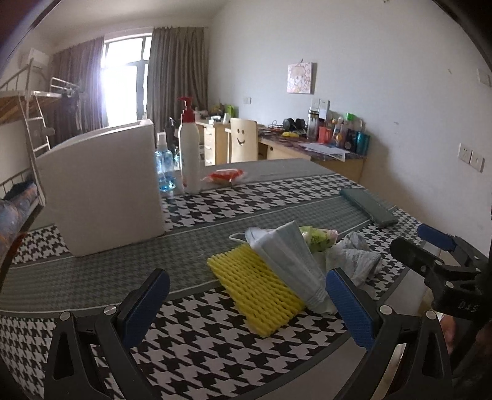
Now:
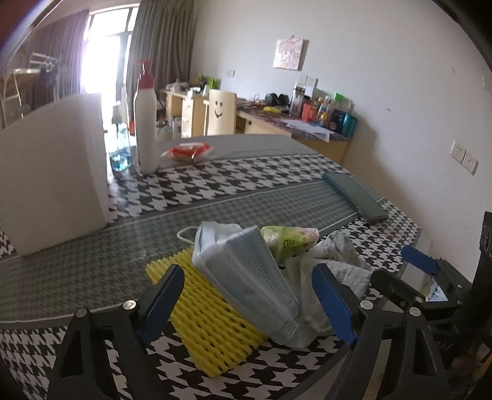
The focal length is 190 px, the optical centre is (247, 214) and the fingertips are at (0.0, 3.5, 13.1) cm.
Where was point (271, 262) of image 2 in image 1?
[305, 246]
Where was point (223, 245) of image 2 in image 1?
[274, 233]
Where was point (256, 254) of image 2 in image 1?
[295, 239]
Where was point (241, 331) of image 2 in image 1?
[284, 300]
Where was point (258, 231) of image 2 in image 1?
[296, 224]
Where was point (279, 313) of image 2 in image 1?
[313, 281]
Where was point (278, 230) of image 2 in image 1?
[307, 229]
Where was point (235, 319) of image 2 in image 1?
[279, 292]
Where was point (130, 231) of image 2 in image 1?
[186, 237]
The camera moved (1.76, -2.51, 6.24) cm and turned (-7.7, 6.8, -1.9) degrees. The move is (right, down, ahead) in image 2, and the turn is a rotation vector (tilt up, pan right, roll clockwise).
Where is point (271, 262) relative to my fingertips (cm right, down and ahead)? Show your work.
In image 1: (305, 246)
Lens distortion: small
Corrected for the turn = (305, 246) rotated by (7.7, -6.8, 1.9) degrees = (280, 221)
Parallax in y = 221 − 262 = -41 px
Pixels from centre = 221 − 214 = 7 px
Depth = (focal length × move down − pixels from centre × move ahead) / parallax = (190 × (-2.51) − 7 × 6.24) / (-41) = (-476.9 − 43.68) / (-41) = -520.58 / (-41) = 12.7 cm
Right of the camera = (x − centre x) × depth / focal length = (271 − 247) × 12.7 / 190 = 1.6 cm
Down from the camera = (y − centre y) × depth / focal length = (262 − 214) × 12.7 / 190 = 3.2 cm
Offset = (right, down, depth) − fingertips = (1.6, 3.2, 12.7) − (0.0, 3.5, 13.1) = (1.6, -0.3, -0.4) cm
Would closing now pinch that exact spot? yes
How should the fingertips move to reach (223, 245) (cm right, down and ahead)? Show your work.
In image 1: (274, 233)
Lens distortion: small
Corrected for the turn = (274, 233) rotated by (7.7, -6.8, 1.9) degrees = (251, 208)
Parallax in y = 208 − 245 = -37 px
Pixels from centre = 208 − 214 = -6 px
Depth = (focal length × move down − pixels from centre × move ahead) / parallax = (190 × (-2.51) − (-6) × 6.24) / (-37) = (-476.9 − (-37.44)) / (-37) = -439.46 / (-37) = 11.9 cm
Right of the camera = (x − centre x) × depth / focal length = (223 − 247) × 11.9 / 190 = -1.5 cm
Down from the camera = (y − centre y) × depth / focal length = (245 − 214) × 11.9 / 190 = 1.9 cm
Offset = (right, down, depth) − fingertips = (-1.5, 1.9, 11.9) − (0.0, 3.5, 13.1) = (-1.5, -1.6, -1.2) cm
Would closing now pinch that exact spot? maybe
